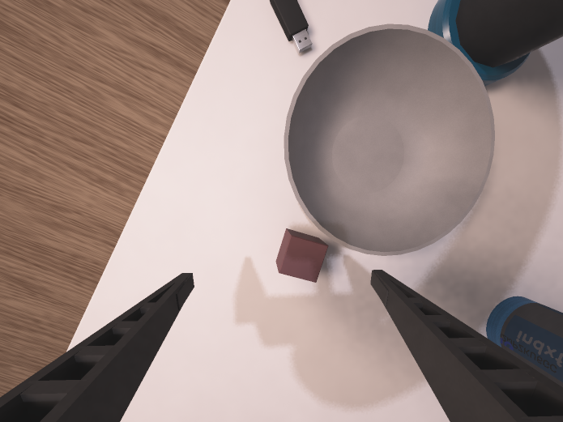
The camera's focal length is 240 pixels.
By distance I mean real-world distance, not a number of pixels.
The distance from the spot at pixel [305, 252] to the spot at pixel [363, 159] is 9.8 cm.
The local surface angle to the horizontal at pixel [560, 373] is 89 deg.
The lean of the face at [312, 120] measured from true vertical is 45 deg.
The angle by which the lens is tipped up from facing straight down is 8 deg.
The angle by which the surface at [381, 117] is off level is 3 deg.
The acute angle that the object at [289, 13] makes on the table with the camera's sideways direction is 61 deg.
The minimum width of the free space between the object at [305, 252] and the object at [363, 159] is 1.1 cm.
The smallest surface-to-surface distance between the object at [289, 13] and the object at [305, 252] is 14.6 cm.
